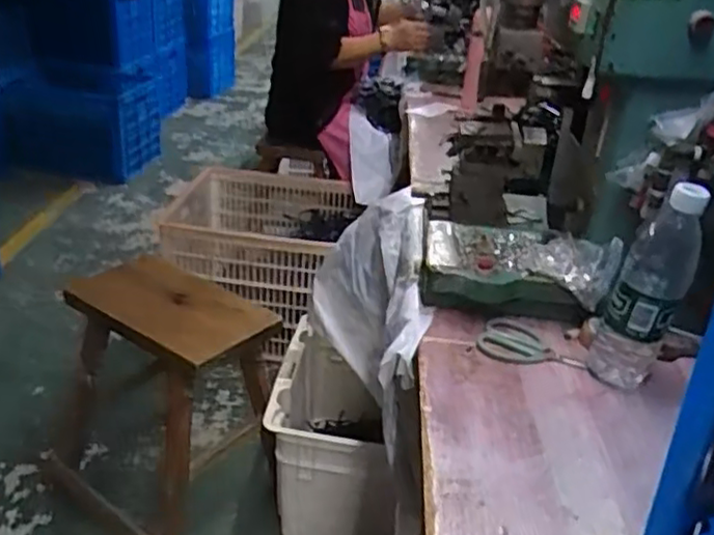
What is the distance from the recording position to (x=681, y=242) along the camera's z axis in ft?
2.409

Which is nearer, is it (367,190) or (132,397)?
(132,397)

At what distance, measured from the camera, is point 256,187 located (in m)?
2.236

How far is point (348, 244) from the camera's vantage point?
138.2 cm

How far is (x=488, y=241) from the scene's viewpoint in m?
0.955

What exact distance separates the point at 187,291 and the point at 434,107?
856mm

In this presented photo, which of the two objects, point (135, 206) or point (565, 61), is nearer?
point (565, 61)

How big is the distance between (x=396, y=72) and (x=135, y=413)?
1303 mm

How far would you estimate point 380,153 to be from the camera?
6.959 ft

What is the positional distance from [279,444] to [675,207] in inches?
33.27

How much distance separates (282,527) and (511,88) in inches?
38.21

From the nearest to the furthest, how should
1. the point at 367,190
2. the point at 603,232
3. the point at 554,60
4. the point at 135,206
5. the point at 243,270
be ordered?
the point at 603,232 → the point at 554,60 → the point at 243,270 → the point at 367,190 → the point at 135,206

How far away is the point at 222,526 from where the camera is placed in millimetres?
1468

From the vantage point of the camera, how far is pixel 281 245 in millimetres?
1836

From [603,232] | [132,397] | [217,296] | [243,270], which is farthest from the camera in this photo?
[243,270]

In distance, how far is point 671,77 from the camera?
2.612ft

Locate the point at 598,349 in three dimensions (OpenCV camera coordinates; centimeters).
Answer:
(28.1, 9.6, 83.9)

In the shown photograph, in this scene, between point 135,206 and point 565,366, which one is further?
point 135,206

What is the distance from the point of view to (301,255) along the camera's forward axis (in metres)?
1.838

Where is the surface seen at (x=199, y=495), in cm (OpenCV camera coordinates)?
(-33.6, 48.7, 148.4)

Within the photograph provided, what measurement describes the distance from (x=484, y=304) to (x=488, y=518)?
1.078 feet

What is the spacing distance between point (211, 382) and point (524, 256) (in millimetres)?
1205

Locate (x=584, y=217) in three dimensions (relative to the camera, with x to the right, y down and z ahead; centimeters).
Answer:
(30.0, -6.7, 94.8)
